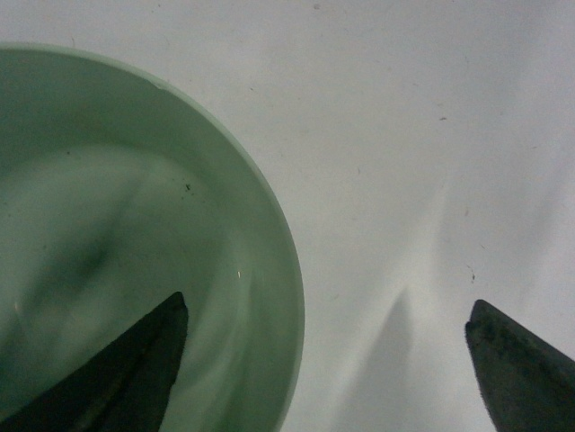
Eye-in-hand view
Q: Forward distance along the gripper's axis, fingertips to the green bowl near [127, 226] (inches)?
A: 1.0 inches
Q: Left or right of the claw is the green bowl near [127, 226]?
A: Left
